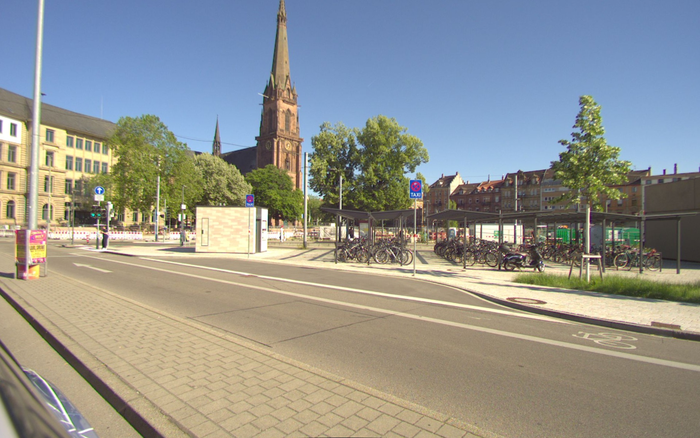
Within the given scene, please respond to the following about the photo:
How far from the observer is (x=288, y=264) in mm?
15890

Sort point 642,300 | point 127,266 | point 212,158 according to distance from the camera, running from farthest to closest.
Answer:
point 212,158 > point 127,266 > point 642,300

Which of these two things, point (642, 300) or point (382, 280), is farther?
point (382, 280)

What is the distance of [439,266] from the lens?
1675 centimetres

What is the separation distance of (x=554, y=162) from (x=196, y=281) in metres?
11.9

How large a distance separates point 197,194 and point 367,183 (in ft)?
117

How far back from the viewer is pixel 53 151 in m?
65.6

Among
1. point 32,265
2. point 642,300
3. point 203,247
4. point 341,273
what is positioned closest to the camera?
point 642,300

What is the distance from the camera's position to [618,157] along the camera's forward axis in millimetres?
10767

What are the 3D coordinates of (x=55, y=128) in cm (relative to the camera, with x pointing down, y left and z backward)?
(-1578, 5253, -6603)

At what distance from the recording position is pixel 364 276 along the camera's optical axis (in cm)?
1210

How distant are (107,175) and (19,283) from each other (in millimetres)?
63323

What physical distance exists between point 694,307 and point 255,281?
1068cm

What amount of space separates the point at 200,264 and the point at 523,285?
505 inches

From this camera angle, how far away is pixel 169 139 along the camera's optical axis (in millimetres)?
64682

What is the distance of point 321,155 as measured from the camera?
66.5 meters

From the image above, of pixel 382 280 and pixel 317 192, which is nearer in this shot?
pixel 382 280

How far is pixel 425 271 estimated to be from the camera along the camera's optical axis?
48.9 feet

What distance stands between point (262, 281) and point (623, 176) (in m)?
11.2

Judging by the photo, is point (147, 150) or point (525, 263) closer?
point (525, 263)

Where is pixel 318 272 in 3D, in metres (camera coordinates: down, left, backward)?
(1.94, 0.96, -13.40)

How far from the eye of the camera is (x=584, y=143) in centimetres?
1096

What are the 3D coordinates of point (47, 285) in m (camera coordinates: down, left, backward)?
(1.54, 6.96, -8.51)
